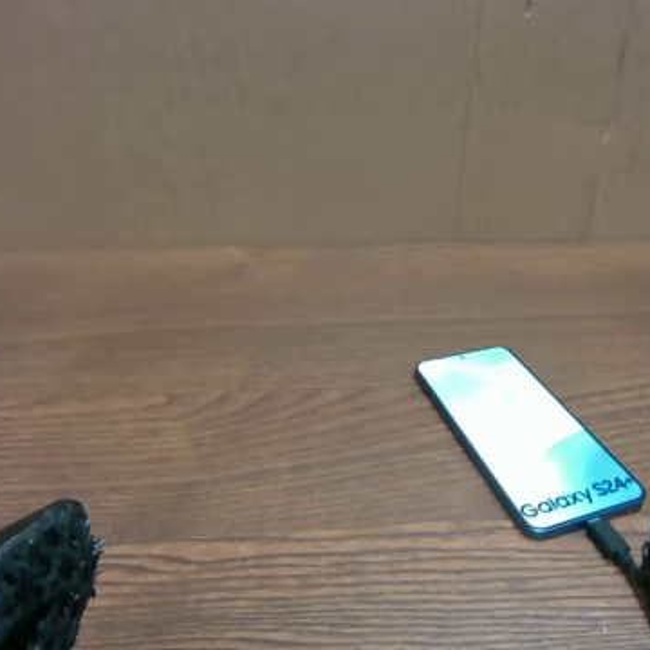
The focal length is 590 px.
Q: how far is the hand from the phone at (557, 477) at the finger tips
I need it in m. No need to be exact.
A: 0.25 meters
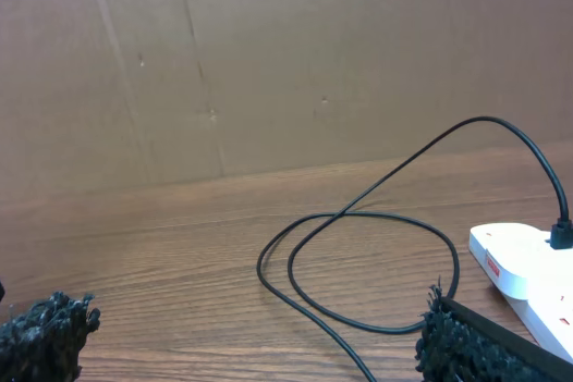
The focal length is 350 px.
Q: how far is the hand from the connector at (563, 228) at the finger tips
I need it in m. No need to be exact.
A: 0.29 meters
